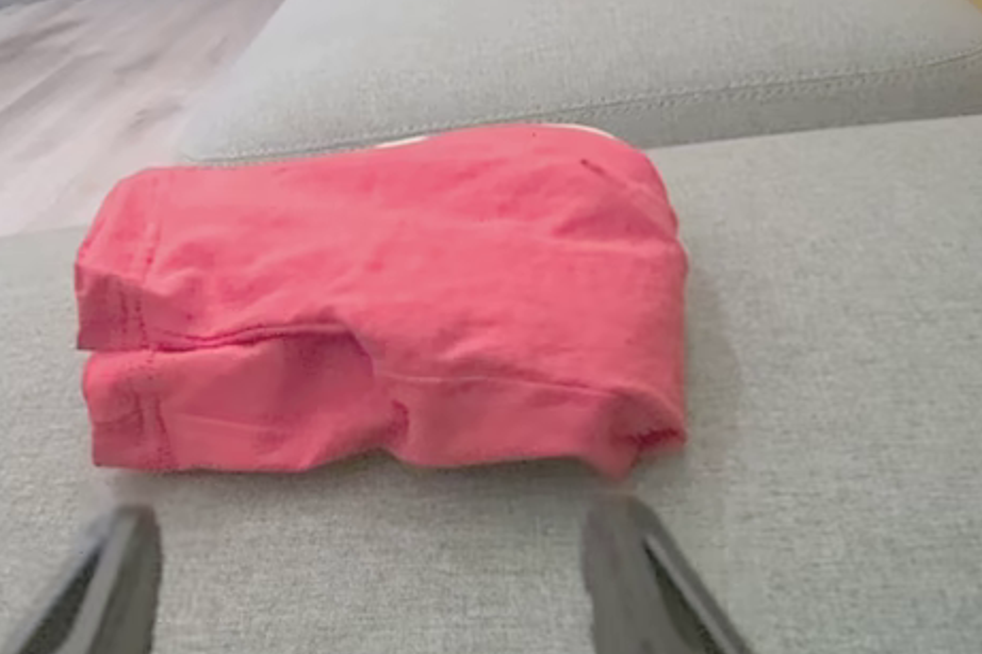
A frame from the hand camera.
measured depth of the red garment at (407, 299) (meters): 0.233
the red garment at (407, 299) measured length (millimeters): 148
